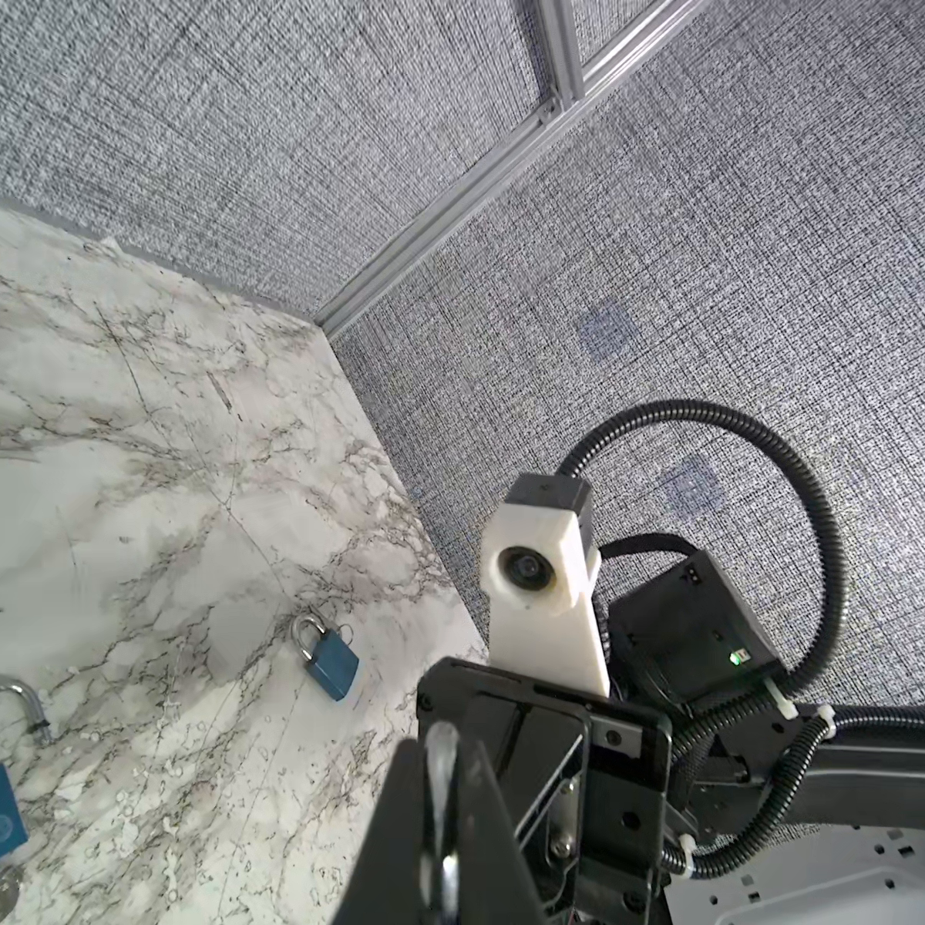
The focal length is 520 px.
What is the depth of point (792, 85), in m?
0.634
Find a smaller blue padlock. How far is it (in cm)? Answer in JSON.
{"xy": [332, 663], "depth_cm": 43.5}
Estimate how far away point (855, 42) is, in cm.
61.2
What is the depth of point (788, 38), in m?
0.635
